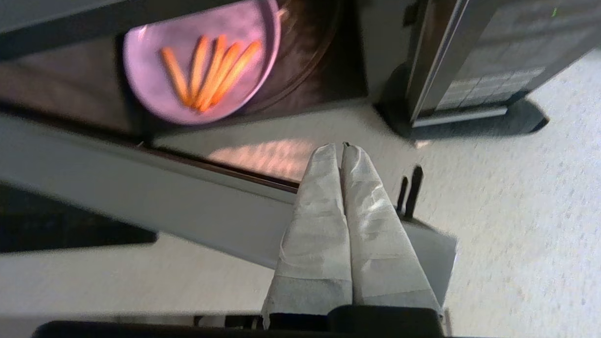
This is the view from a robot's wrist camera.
- From this vantage point, how far off is pixel (409, 119), in metres?
- 0.365 metres
- Need depth of pixel (405, 128) from the camera. Answer in metres.
- 0.380 metres
- Not the pixel distance, the real one: how far is pixel (406, 161) from pixel (240, 21), in metres?
- 0.269 metres
- At what distance from the camera does pixel (230, 274) appear, in metres?
- 0.433 metres
- How far is pixel (262, 289) away from pixel (409, 119), in metres?
- 0.289 metres
- Could you tell me how far apart pixel (586, 252) and pixel (405, 128) really are, in metres?
- 0.243 metres
